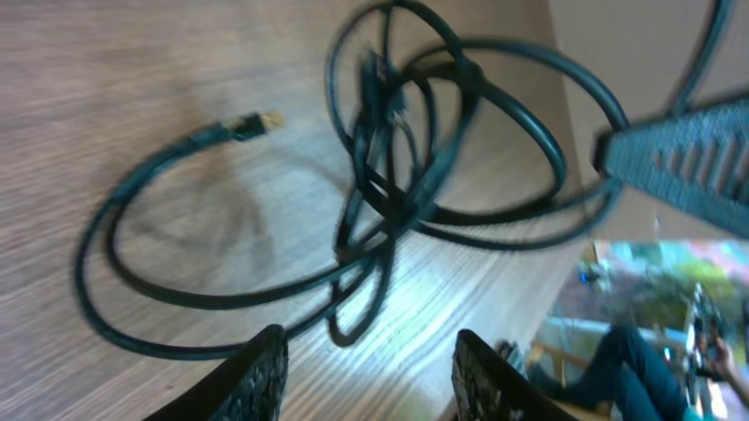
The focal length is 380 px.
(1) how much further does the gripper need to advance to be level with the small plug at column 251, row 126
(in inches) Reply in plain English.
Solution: Only counting the approach direction, the small plug at column 251, row 126 is forward of the fingertip plane by 7.4 in.
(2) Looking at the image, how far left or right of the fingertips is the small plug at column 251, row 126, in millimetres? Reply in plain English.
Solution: The left/right gap between the gripper fingers and the small plug at column 251, row 126 measures 85 mm left.
